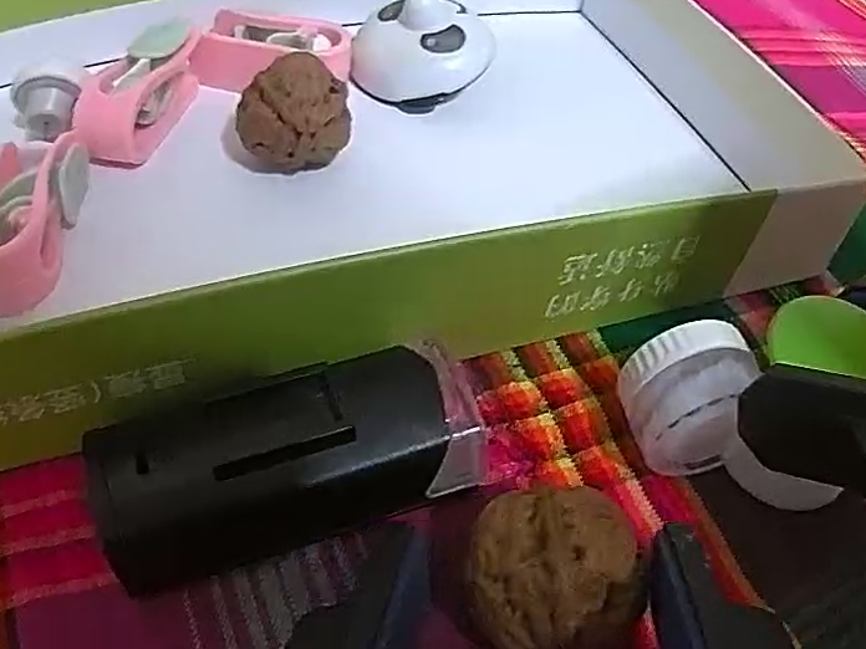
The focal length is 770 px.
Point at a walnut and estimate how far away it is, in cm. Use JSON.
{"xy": [556, 596], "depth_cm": 10.8}
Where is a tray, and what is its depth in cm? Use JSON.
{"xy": [314, 316], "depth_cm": 12.5}
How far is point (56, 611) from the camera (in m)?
0.106
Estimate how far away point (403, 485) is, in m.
0.123
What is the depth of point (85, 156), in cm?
16.2
